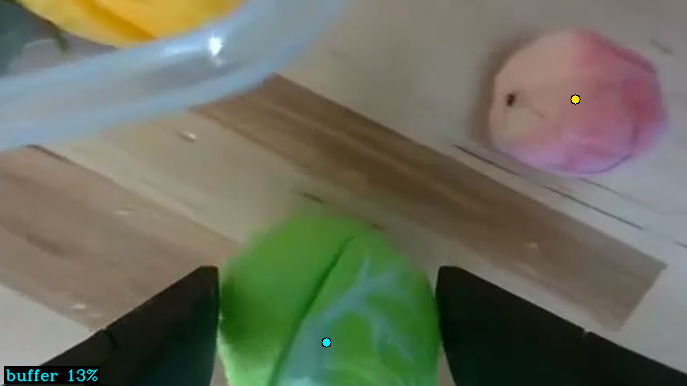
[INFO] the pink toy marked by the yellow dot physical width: 32 mm
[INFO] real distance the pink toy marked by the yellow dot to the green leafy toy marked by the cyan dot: 65 mm
